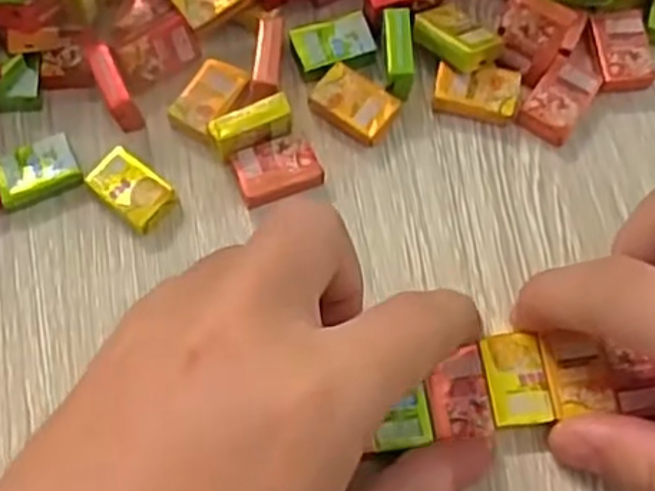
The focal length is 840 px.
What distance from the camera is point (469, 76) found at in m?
0.270

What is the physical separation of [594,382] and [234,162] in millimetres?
122

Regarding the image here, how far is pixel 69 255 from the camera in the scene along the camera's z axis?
256mm

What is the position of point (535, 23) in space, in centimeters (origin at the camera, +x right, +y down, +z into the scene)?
(6.4, -6.9, 26.3)

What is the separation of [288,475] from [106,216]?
0.396 ft

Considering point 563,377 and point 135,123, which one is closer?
point 563,377

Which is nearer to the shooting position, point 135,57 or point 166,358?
point 166,358

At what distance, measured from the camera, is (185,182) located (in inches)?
10.42

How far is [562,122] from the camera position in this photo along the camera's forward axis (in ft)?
0.872

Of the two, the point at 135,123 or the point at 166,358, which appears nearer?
the point at 166,358

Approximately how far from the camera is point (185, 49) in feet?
0.890

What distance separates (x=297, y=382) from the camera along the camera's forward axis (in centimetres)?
17.7

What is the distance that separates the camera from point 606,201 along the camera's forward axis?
0.869 feet

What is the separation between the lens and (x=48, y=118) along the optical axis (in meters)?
0.272

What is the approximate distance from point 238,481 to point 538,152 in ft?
0.503

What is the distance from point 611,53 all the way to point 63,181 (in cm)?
17.9

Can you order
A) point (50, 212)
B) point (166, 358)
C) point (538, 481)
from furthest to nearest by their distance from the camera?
point (50, 212) → point (538, 481) → point (166, 358)

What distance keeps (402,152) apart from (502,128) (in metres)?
0.033

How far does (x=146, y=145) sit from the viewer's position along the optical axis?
0.885 ft

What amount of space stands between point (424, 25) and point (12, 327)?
0.160 m

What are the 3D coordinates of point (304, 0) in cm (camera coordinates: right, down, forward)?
(-0.8, -8.4, 28.8)

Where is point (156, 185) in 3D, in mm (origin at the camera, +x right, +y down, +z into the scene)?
(-53, -19, 256)

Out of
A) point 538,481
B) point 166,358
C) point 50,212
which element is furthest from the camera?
point 50,212
